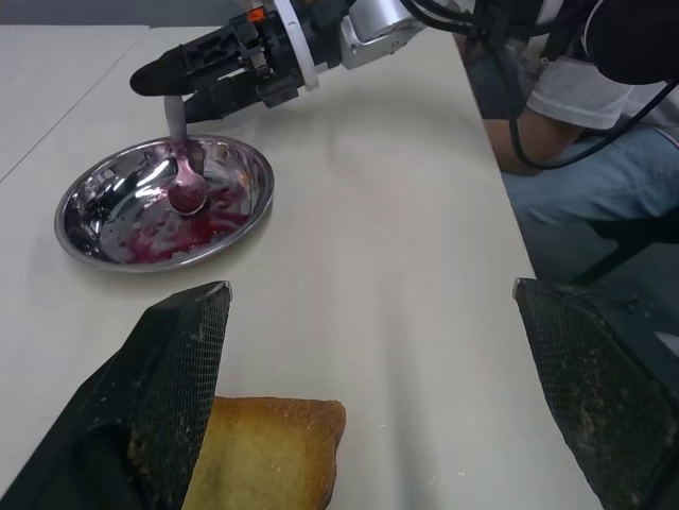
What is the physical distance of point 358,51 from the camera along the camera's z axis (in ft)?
0.949

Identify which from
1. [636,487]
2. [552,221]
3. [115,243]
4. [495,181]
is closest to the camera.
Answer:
[636,487]

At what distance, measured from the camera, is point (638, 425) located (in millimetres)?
61

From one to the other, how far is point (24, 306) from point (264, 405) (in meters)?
0.169

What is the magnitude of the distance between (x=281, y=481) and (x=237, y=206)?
18.0 cm

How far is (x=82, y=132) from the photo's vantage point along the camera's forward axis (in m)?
0.378

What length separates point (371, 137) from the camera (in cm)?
35.3

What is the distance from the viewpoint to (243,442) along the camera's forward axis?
0.553ft

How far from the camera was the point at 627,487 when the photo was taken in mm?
64

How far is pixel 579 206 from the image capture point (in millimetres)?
785

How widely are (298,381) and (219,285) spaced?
0.125m

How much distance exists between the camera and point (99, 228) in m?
0.274

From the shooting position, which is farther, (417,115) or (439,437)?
(417,115)

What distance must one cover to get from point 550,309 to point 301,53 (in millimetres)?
250

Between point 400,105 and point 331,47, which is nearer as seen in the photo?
point 331,47

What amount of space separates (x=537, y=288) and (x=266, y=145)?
0.296 metres

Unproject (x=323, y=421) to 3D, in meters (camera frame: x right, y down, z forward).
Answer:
(-0.006, 0.068, 0.172)

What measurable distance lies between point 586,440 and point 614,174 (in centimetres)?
81.9

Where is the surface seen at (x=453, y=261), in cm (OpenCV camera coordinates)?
(7.0, 0.4, 25.8)

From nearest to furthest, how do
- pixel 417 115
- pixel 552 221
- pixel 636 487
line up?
pixel 636 487 < pixel 417 115 < pixel 552 221

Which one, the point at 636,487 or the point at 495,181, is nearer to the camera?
the point at 636,487

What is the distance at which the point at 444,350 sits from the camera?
8.55 inches

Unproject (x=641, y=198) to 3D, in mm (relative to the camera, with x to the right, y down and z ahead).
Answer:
(544, -103, 750)
